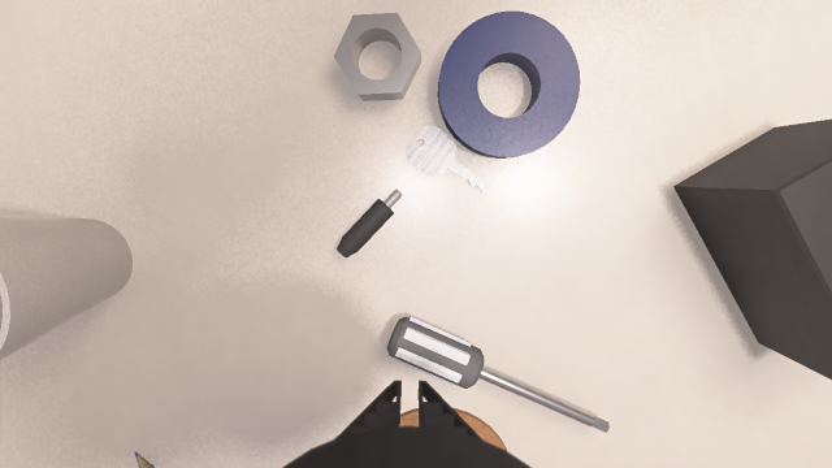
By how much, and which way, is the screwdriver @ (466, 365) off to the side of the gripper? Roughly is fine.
Compared with the fingertips, the screwdriver @ (466, 365) sits off to the side by 30 millimeters right.

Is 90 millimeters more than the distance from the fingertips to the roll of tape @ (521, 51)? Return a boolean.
False

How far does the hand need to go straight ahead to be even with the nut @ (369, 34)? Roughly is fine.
Projected onto the approach axis, the distance from the fingertips to the nut @ (369, 34) comes to 81 millimeters.

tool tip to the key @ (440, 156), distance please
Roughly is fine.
The gap between the jaw tips and the key @ (440, 156) is about 128 millimeters.

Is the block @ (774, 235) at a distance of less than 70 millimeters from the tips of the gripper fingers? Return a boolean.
False

